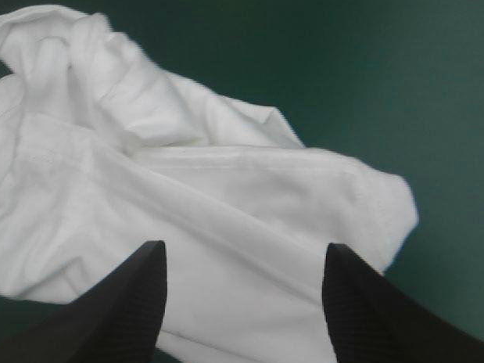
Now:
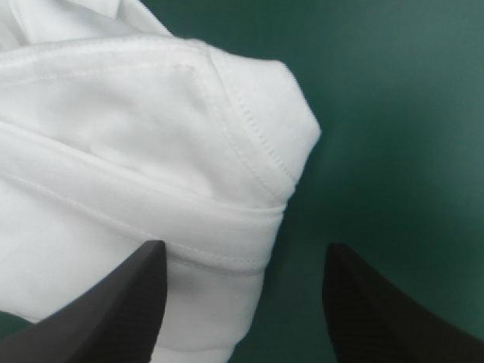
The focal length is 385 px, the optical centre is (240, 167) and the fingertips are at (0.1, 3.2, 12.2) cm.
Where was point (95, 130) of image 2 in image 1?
[270, 205]
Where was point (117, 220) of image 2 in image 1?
[276, 269]
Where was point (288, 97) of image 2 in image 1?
[404, 199]
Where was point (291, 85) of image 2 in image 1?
[406, 192]
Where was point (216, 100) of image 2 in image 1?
[364, 197]
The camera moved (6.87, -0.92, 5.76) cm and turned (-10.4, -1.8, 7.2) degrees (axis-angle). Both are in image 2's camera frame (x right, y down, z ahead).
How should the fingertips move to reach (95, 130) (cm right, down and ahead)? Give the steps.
In image 1: (270, 205)
Lens distortion: small
With the camera's turn undone = (270, 205) rotated by (10.4, 1.8, -7.2) degrees = (282, 130)
Parallax in x = 282 - 95 = 187 px
Pixels from centre = 282 - 240 = 42 px
Depth = (focal length × move right - pixels from centre × move ahead) / parallax = (385 × 6.87 - 42 × 5.76) / 187 = (2644.95 - 241.92) / 187 = 2403.03 / 187 = 12.9 cm
Right of the camera = (x - centre x) × depth / focal length = (95 - 240) × 12.9 / 385 = -4.9 cm
Down from the camera = (y - centre y) × depth / focal length = (130 - 167) × 12.9 / 385 = -1.2 cm
From the fingertips = (right, down, depth) - fingertips = (-4.9, -1.2, 12.9) - (0.1, 3.2, 12.2) = (-5.0, -4.4, 0.7) cm
Would the fingertips close on that exact spot? no
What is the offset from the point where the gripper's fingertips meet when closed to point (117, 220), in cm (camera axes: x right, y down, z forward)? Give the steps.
In image 1: (276, 269)
Lens distortion: small
With the camera's turn undone = (276, 269) rotated by (10.4, 1.8, -7.2) degrees = (295, 191)
Parallax in x = 295 - 117 = 178 px
Pixels from centre = 295 - 240 = 55 px
Depth = (focal length × move right - pixels from centre × move ahead) / parallax = (385 × 6.87 - 55 × 5.76) / 178 = (2644.95 - 316.8) / 178 = 2328.15 / 178 = 13.1 cm
Right of the camera = (x - centre x) × depth / focal length = (117 - 240) × 13.1 / 385 = -4.2 cm
Down from the camera = (y - centre y) × depth / focal length = (220 - 167) × 13.1 / 385 = 1.8 cm
From the fingertips = (right, down, depth) - fingertips = (-4.2, 1.8, 13.1) - (0.1, 3.2, 12.2) = (-4.3, -1.4, 0.9) cm
Would the fingertips close on that exact spot? maybe
